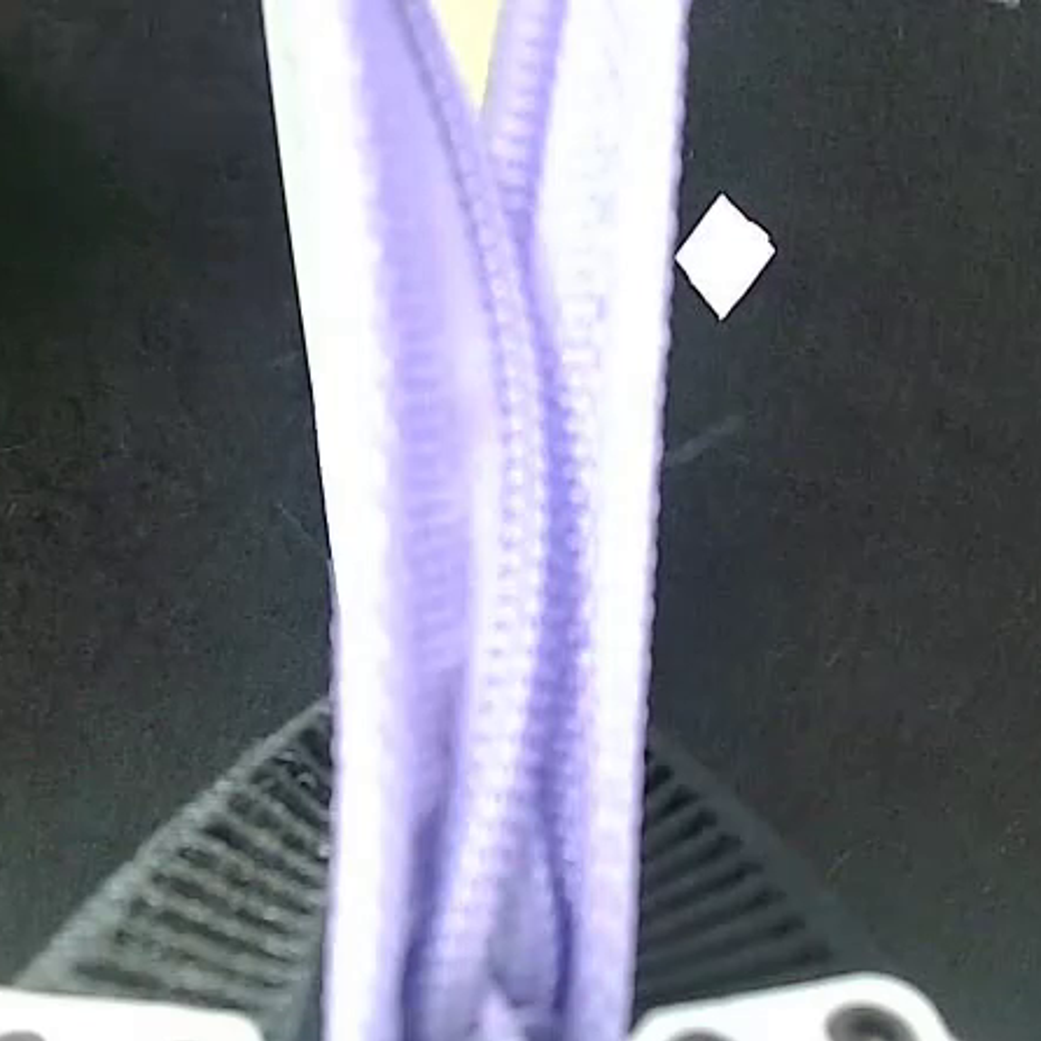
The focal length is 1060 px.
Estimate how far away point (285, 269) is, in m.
0.250
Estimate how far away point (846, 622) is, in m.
0.281
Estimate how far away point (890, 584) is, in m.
0.282
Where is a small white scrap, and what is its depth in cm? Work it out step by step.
Location: (727, 250)
Endpoints: (696, 286), (751, 222)
Span in the image = sqrt((751 - 696)**2 + (286 - 222)**2) = 84 px
True span ~ 2.2 cm
Depth = focal length * true span / span in the image = 1060 * 2.2 / 84 = 27.8 cm
